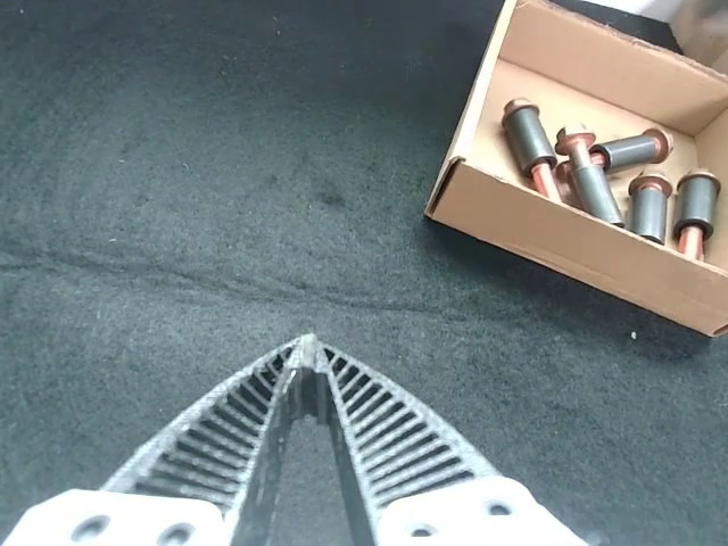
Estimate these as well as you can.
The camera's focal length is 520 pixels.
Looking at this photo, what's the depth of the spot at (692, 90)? 11.9 in
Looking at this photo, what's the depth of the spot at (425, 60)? 11.8 in
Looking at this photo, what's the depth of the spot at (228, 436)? 3.5 in
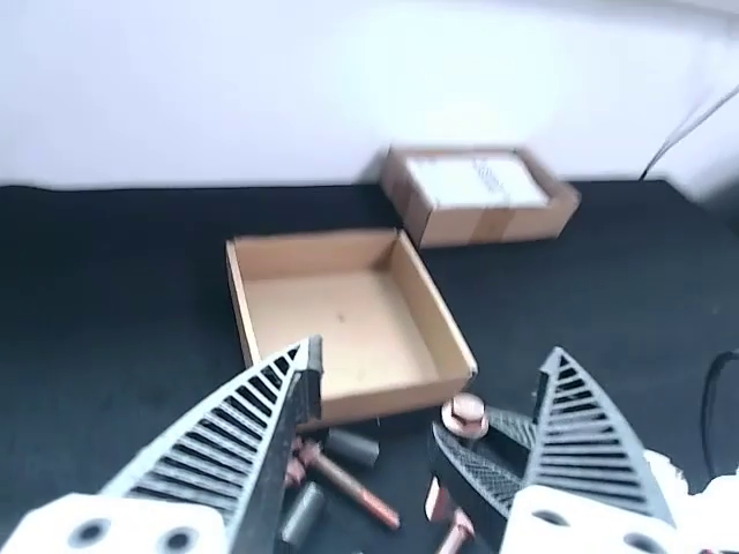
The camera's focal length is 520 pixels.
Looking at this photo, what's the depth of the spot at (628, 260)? 23.0 in
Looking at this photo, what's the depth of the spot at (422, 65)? 19.5 in
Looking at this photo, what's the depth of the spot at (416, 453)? 14.2 in
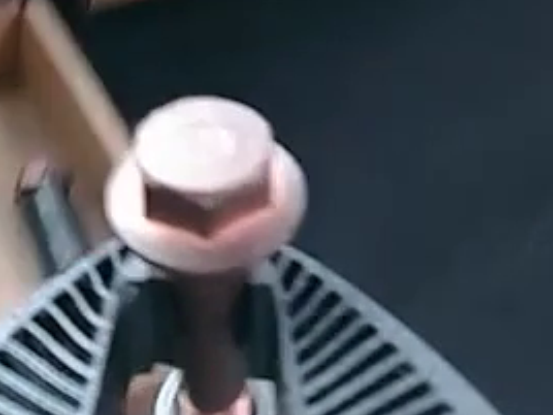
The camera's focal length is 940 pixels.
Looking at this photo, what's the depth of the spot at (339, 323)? 3.9 in
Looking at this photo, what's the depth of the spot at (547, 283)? 14.0 in
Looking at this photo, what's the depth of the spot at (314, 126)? 14.5 in
